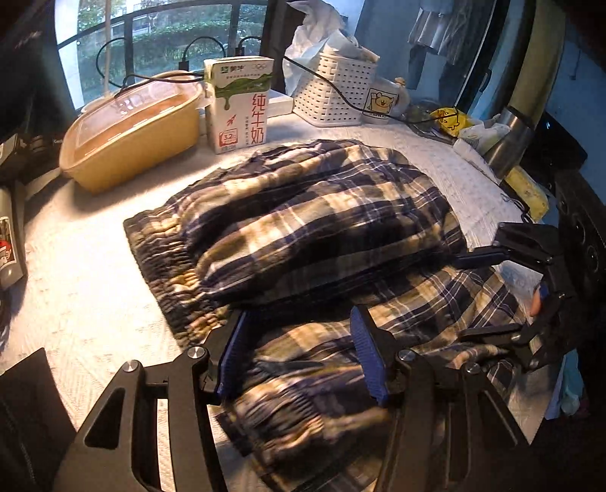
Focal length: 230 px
[INFO] the yellow lidded container at [129, 133] camera distance: 141 millimetres
[INFO] depth at the gathered elastic waistband at [171, 265]: 113 millimetres
[INFO] deeper object, the milk carton at [241, 102] vs the mug at [383, 102]: the mug
[INFO] relative depth the point at [434, 175] wrt the point at [374, 200]: 148 millimetres
[INFO] the point at [226, 129] depth estimate: 216 millimetres
